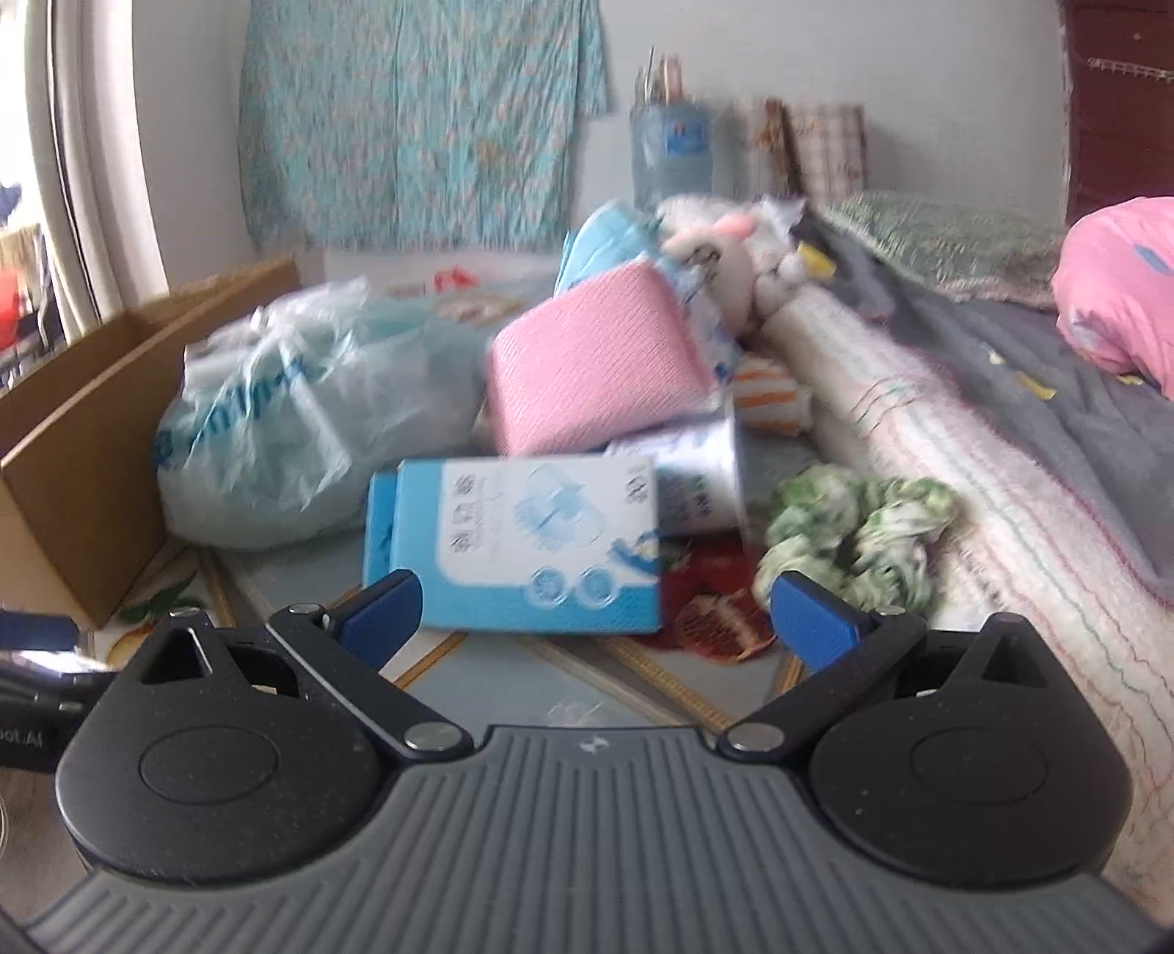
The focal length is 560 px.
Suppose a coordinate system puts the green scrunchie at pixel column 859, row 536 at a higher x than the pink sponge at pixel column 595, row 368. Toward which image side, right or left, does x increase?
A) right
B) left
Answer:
A
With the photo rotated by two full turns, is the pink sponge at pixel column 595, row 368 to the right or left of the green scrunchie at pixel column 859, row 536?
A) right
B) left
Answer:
B
